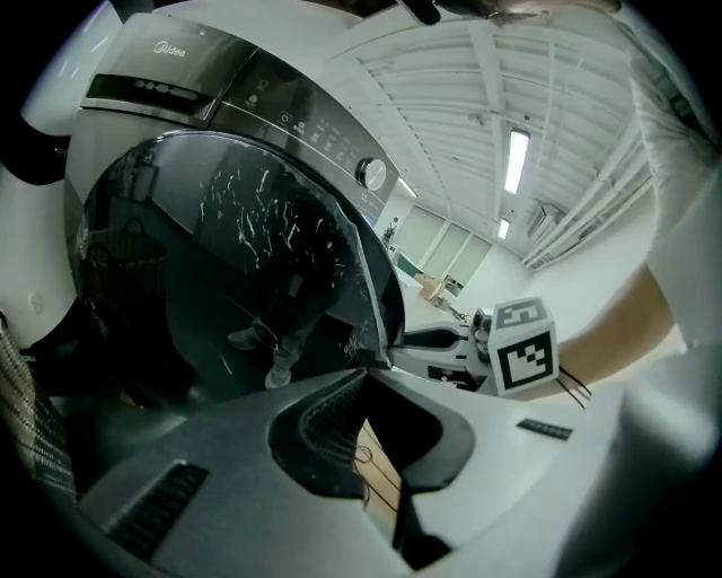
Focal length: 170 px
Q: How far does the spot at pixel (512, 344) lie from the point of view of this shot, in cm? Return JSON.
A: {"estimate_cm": 11.3}
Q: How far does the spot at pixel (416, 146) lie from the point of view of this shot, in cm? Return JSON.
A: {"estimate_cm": 262.8}
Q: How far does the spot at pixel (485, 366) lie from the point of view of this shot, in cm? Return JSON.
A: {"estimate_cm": 14.3}
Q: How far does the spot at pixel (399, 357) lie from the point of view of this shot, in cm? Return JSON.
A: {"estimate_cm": 20.3}
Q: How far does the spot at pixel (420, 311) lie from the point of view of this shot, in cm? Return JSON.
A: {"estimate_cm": 342.5}
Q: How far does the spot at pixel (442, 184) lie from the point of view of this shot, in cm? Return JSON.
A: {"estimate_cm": 344.0}
